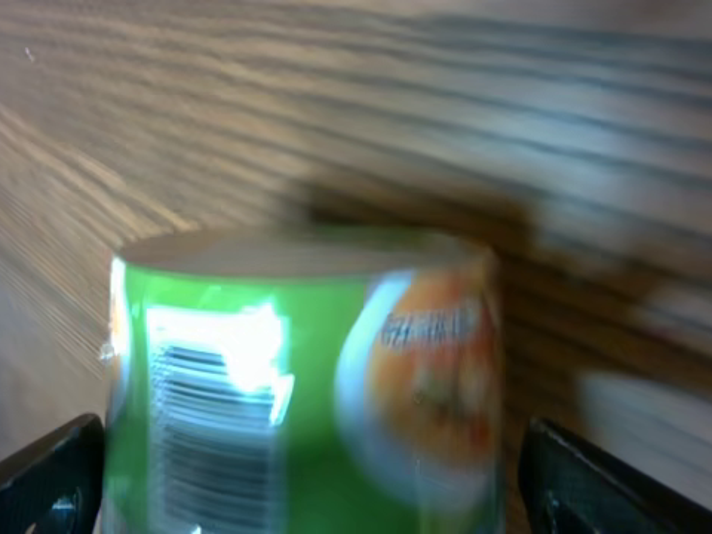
How far away from the viewer does the point at [435, 77] sit? Reply in plain English.
In this image, the depth of the point at [435, 77] is roughly 10.8 cm.
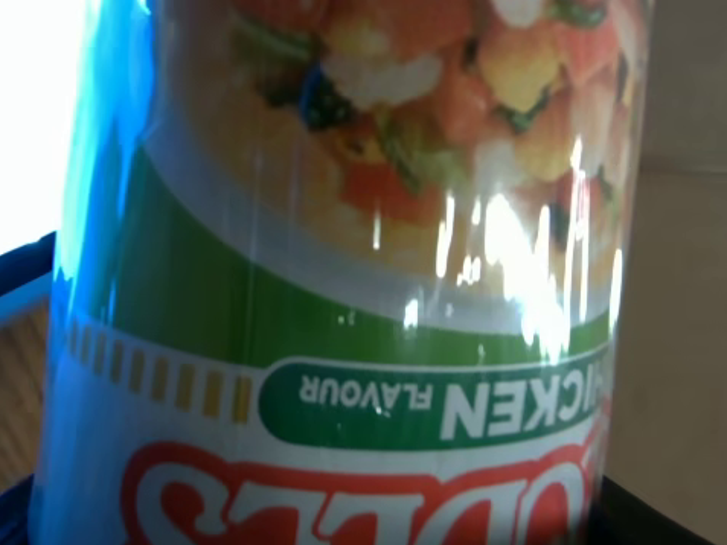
How far away from the viewer does the point at [697, 495] sit? Reply in plain English.
In this image, the depth of the point at [697, 495] is roughly 20.4 cm.
